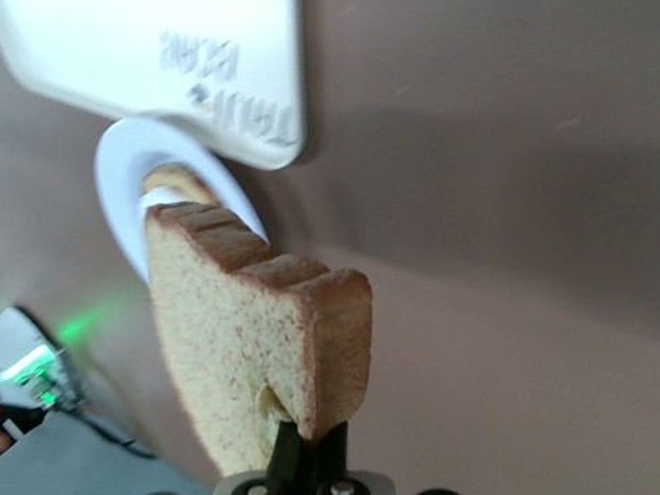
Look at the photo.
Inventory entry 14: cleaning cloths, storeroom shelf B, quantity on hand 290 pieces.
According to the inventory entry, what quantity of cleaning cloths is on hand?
The quantity on hand is 290 pieces.
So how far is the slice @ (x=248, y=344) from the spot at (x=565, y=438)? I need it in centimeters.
Estimated: 32.3 centimeters.
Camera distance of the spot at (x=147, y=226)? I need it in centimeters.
Close to 19.0 centimeters.
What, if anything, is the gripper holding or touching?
The gripper is holding a piece of bread.
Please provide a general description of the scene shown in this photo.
A piece of bread with a brown crust is held by a dark gripper above a plain brownish surface. Behind it are a white round plate and a white tray-like object with rounded corners and lettering on it. At the left, a device with a bright green light is visible.
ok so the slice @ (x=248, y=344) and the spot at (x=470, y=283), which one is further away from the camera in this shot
The more distant is the spot at (x=470, y=283).
